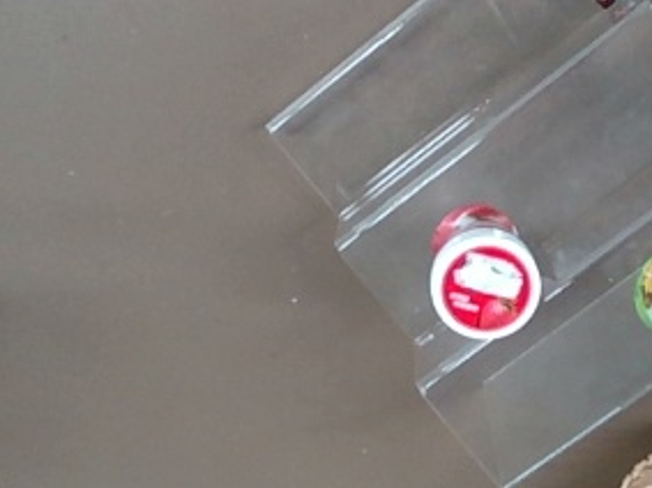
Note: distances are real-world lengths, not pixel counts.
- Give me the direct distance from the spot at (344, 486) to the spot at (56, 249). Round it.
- roughly 26 cm
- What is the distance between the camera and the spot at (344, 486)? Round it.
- I'd say 66 cm.
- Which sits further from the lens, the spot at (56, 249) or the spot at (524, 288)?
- Farther: the spot at (56, 249)
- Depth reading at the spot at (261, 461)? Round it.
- I'd say 66 cm.
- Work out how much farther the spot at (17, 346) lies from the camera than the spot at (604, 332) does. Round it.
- Depth difference is 12 cm.
